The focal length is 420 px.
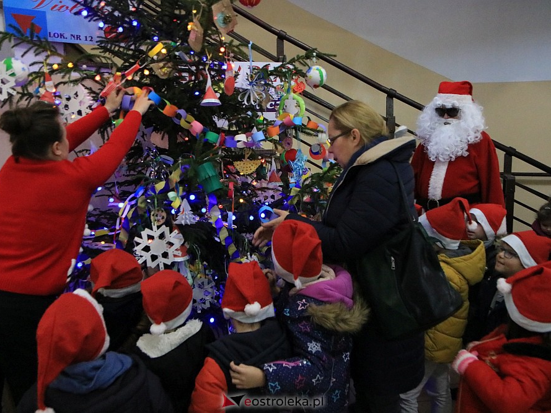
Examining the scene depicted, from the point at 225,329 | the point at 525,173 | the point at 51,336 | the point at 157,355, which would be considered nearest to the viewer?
the point at 51,336

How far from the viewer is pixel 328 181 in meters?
2.15

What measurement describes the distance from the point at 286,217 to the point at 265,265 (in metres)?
0.60

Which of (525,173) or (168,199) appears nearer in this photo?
(168,199)

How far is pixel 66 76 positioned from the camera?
7.49 ft

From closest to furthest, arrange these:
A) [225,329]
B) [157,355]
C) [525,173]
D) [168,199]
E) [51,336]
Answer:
[51,336], [157,355], [168,199], [225,329], [525,173]

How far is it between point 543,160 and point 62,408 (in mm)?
5307

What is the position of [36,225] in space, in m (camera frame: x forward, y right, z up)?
(1.55, -0.88, -0.07)

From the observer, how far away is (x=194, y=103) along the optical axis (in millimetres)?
2091

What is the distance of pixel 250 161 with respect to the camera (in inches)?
84.9

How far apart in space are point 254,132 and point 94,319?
1.19 metres

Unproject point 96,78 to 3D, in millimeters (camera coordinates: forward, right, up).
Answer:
(1945, -828, 593)

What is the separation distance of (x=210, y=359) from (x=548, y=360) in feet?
3.94

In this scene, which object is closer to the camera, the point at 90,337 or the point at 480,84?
the point at 90,337

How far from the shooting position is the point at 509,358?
61.5 inches

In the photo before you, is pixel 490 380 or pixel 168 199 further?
pixel 168 199

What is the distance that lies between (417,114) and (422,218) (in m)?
3.35

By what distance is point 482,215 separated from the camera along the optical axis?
2251 millimetres

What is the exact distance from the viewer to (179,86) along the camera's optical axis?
6.77ft

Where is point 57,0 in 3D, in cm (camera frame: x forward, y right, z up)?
(251, -130, 123)

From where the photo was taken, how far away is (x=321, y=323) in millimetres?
1442

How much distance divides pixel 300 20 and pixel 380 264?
155 inches

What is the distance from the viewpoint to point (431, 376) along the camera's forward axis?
209 centimetres
